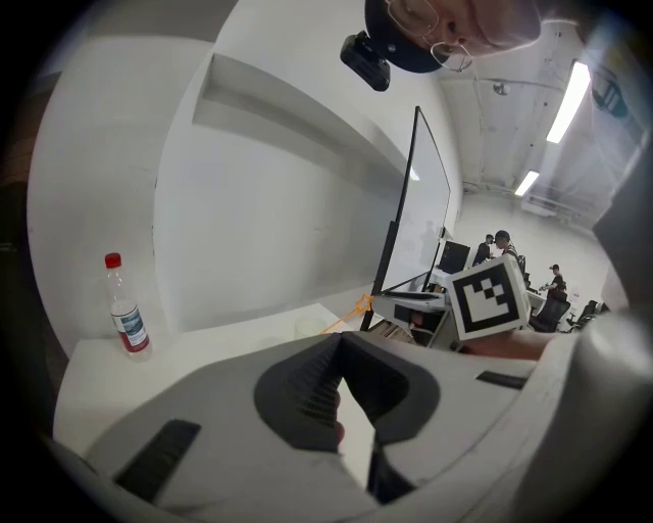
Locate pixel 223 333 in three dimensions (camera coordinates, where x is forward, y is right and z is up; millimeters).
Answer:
(338, -283, -198)

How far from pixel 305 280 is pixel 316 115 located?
70.4 centimetres

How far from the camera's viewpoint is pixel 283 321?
0.45 metres

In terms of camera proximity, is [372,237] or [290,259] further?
[372,237]

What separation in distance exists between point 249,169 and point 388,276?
671mm

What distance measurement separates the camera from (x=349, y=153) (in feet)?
2.22

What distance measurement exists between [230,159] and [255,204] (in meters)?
0.17

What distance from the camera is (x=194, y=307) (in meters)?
0.42

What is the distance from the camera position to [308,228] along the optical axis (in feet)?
2.19

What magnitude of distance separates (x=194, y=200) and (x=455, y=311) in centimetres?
60.6

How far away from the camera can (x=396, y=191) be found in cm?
108.4

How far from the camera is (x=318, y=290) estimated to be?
83.3cm

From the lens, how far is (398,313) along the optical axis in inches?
7.87

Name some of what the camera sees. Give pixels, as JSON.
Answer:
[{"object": "bottle", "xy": [124, 317]}]

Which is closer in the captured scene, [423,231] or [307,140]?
[307,140]

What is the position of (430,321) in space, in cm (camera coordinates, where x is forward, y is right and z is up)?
(16.4, 12.4, -7.7)

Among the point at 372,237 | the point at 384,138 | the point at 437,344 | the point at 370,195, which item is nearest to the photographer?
the point at 437,344

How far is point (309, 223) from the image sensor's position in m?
0.66
